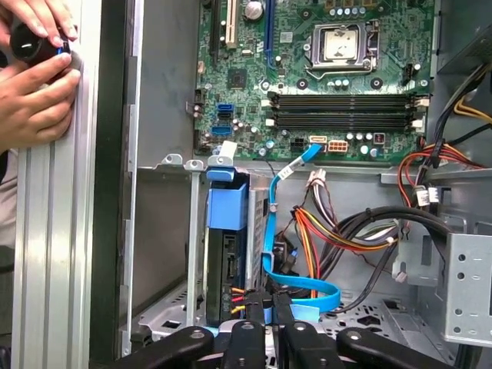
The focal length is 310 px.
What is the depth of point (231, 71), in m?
0.34
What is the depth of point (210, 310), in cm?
20.9
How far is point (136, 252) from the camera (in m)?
0.25
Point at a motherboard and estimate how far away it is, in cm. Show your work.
Location: (296, 74)
Edges: (197, 82), (430, 82)
Size in the image = 430 - 197 = 233 px
Physical size ≈ 24.9 cm
Distance from the camera = focal length * physical size / size in the image = 310 * 24.9 / 233 = 33.1 cm
